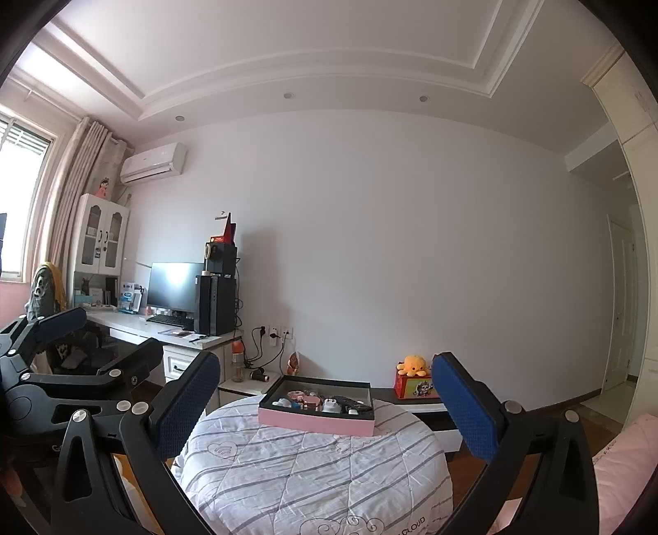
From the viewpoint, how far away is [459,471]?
1020 millimetres

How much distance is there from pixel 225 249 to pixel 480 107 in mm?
2233

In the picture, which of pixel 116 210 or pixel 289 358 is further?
pixel 116 210

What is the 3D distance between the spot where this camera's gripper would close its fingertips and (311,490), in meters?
0.349

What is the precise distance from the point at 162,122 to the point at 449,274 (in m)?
2.902

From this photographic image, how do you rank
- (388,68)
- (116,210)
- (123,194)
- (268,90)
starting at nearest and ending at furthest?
(388,68), (268,90), (116,210), (123,194)

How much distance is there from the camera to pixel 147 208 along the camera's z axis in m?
1.926

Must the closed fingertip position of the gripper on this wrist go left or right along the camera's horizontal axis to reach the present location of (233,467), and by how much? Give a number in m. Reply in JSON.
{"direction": "left", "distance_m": 0.162}

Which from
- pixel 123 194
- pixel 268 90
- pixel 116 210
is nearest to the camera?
pixel 268 90

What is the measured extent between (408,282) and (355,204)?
0.651m

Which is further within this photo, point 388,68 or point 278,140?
point 278,140

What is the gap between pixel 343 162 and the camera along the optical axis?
1749 mm

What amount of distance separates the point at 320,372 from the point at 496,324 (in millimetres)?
1336

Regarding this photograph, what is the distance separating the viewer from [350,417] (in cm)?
51.5

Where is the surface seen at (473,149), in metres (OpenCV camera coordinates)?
(1.263, -1.116, 1.647)

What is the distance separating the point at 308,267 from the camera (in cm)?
170.7

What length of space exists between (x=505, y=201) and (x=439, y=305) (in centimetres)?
106.4

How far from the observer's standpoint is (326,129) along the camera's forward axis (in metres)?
1.786

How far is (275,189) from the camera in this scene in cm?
178.4

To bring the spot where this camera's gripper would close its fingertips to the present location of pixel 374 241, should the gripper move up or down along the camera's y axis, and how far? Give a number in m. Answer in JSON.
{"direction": "up", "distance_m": 0.310}

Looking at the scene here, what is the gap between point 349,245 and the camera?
169.3 centimetres

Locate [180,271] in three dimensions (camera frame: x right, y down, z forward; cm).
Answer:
(-105.0, -7.9, 164.7)

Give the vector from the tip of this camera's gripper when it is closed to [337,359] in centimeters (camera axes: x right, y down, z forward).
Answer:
(8.6, 47.8, 151.2)

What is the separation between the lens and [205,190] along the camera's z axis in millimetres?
1855

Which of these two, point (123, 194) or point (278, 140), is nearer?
point (278, 140)

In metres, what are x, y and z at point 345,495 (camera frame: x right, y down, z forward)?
(0.034, 0.339, 0.298)

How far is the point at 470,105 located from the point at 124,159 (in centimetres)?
345.6
